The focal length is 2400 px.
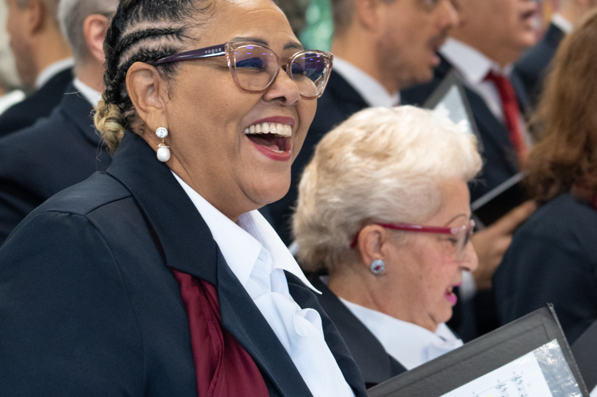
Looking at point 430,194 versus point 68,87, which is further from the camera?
point 68,87

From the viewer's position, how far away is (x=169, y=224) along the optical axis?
9.68 feet

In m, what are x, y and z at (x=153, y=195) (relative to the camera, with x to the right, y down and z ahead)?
(-0.18, 0.00, 2.98)

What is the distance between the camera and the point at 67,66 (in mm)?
6984

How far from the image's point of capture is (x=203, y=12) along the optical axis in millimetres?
3087

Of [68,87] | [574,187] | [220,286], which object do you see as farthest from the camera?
[68,87]

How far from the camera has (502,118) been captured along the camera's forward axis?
331 inches

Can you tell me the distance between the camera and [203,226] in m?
3.02

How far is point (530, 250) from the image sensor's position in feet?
17.2

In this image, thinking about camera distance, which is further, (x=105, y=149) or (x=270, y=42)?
(x=105, y=149)

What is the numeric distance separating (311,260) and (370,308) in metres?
0.20

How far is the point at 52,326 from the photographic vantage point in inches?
103

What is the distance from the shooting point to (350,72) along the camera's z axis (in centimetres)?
751

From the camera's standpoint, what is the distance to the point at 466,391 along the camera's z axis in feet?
11.8

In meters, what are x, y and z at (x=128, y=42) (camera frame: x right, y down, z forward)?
(-0.22, -0.21, 3.16)

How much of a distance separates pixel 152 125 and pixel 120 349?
496 millimetres

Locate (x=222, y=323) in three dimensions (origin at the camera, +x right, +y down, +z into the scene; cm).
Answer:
(-9, 15, 290)

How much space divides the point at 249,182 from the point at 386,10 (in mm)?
4664

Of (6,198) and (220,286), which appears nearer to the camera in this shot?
(220,286)

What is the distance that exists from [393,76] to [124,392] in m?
5.11

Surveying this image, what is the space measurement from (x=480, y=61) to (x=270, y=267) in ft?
19.7

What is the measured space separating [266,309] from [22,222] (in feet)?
1.47

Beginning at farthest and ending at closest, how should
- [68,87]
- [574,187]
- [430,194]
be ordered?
[68,87]
[574,187]
[430,194]
